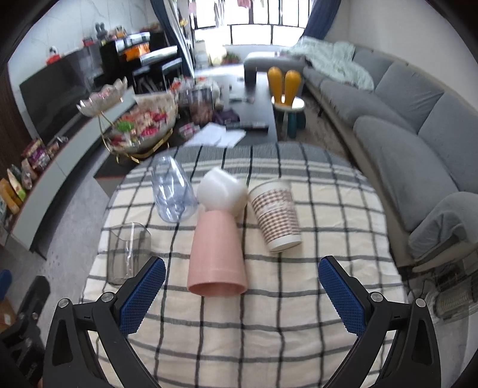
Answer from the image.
Operator: Teleop here, how wide is the pink cup located at x=216, y=261 so I can set the jaws?
(1) 6.2 centimetres
(2) 10.3 centimetres
(3) 3.8 centimetres
Robot: 1
Operator: Out of the pink cup located at x=216, y=261 and the white cup located at x=220, y=190, which one is the farther away?
(1) the white cup
(2) the pink cup
Robot: 1
Operator: distance from camera to the paper cup located at x=271, y=200?
(1) 24.5 centimetres
(2) 12.0 centimetres
Robot: 1
